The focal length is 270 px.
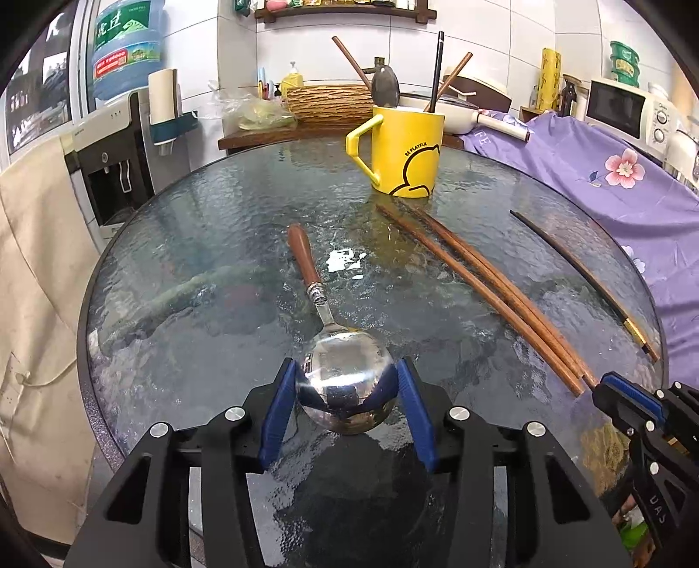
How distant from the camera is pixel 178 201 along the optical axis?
1.024 ft

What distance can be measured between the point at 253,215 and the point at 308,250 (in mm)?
110

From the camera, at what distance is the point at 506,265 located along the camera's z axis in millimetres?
205

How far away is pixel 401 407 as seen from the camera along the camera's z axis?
0.12 meters

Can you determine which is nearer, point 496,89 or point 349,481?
point 349,481

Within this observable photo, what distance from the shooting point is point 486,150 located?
0.69 metres

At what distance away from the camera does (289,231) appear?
22.2cm

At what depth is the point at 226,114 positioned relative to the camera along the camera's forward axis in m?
0.63

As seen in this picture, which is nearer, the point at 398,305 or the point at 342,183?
the point at 398,305

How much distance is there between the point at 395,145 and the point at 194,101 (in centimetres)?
85.9

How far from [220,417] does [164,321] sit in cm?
12.0

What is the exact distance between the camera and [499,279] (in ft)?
0.60

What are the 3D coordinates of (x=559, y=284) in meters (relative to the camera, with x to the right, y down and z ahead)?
(0.191, -0.009, 0.189)

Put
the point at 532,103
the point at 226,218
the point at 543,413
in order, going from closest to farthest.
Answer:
the point at 543,413 < the point at 226,218 < the point at 532,103

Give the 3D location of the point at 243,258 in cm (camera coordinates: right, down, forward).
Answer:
(-8.6, -2.9, 20.6)

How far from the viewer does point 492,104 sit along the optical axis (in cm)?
75.8

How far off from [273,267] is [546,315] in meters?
0.21

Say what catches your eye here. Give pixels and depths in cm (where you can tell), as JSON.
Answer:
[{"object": "wooden handle", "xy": [302, 253], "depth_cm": 19.2}, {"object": "yellow mug", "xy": [403, 150], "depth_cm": 25.7}, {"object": "steel spoon", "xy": [343, 385], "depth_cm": 10.9}, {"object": "round glass table", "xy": [218, 227]}, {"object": "microwave", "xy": [620, 109]}]
